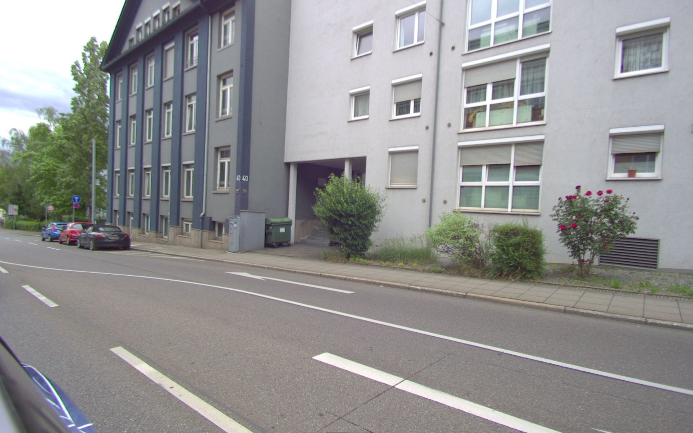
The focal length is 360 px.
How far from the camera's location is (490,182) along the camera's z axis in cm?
1231

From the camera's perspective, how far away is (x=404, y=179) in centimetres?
1451

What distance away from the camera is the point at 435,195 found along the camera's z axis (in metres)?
13.4

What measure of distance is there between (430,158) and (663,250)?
23.5 ft

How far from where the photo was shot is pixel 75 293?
7109mm

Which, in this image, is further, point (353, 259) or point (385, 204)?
point (385, 204)

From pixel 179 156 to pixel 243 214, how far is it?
24.9ft

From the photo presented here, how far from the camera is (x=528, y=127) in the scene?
11352 millimetres

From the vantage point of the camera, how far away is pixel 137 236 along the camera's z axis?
25.5 metres

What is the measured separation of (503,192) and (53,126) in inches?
2596

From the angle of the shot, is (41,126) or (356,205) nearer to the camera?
(356,205)

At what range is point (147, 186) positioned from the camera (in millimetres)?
25650

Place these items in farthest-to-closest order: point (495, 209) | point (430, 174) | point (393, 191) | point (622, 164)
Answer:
point (393, 191), point (430, 174), point (495, 209), point (622, 164)

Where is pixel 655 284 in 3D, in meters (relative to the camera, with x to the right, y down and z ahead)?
(7.01, 1.51, 8.04)

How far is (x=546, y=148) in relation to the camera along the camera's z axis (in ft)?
36.2

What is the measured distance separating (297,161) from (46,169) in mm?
39153

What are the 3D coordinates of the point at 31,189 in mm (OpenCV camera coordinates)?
(-41936, -3432, 48737)

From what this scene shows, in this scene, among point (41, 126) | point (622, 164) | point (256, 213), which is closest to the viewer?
point (622, 164)

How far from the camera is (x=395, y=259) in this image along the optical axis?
12128 millimetres

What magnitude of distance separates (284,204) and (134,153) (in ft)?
48.2

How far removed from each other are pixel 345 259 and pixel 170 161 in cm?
1514

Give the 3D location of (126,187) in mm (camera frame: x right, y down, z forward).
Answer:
(-16408, -2038, 27542)

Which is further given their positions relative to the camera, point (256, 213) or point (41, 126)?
point (41, 126)
